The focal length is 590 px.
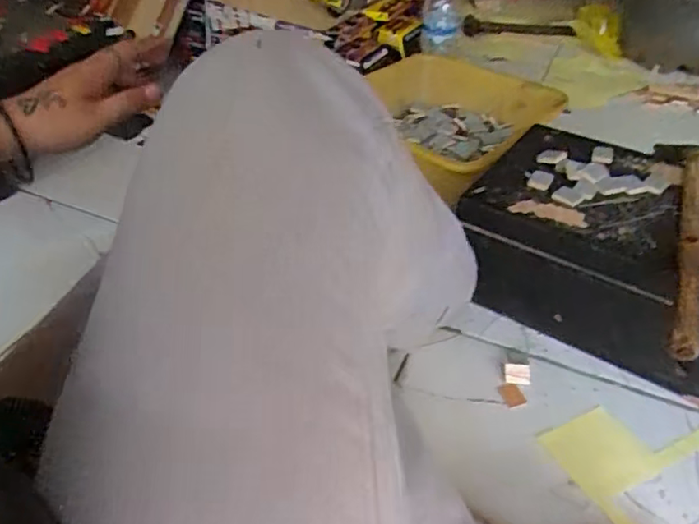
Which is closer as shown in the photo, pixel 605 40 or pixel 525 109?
pixel 525 109

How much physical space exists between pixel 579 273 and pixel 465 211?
128 mm

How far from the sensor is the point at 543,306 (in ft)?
2.152

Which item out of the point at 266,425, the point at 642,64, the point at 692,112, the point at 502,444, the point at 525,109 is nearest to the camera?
the point at 266,425

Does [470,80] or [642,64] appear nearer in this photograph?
[470,80]

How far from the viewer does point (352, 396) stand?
24.3cm

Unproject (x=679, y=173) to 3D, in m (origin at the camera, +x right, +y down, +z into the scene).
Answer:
(0.351, -0.096, 0.653)

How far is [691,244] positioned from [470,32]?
99.3 centimetres

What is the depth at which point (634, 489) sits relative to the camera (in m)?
0.539

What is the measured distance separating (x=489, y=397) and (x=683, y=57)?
36.52 inches

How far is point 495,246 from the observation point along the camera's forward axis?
641 mm

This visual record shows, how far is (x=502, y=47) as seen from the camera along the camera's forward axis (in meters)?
1.324

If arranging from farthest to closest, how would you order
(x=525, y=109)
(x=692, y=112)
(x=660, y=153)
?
(x=692, y=112)
(x=525, y=109)
(x=660, y=153)

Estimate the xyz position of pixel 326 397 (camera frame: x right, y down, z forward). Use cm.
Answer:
(-0.9, 5.2, 23.2)

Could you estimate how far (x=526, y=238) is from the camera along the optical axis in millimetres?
620

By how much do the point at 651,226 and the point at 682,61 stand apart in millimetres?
767

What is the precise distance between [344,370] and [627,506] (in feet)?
1.330

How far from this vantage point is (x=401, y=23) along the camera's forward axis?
104.7cm

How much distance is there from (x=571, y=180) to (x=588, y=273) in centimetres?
10.5

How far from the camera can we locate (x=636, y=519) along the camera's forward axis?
0.523 m

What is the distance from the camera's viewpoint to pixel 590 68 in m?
1.225

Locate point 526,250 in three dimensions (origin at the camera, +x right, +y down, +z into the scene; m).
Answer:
(0.183, -0.013, 0.629)

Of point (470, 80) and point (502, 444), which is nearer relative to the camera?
point (502, 444)
